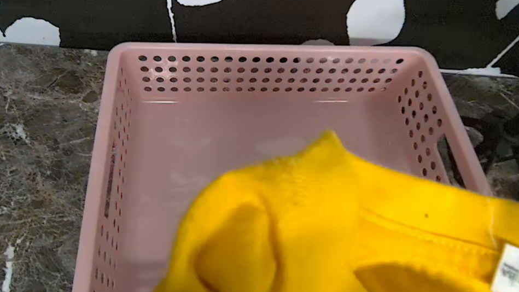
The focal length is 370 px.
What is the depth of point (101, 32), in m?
0.451
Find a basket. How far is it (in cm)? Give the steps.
Position in the image: (120, 77)
Edge pixels: (82, 223), (433, 59)
Span in the image = √((433 - 82)² + (223 - 59)²) = 387 px
Physical span ≈ 36.8 cm
Distance = focal length · physical span / span in the image = 370 · 36.8 / 387 = 35.2 cm
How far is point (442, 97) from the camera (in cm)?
37.1
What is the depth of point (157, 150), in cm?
40.2
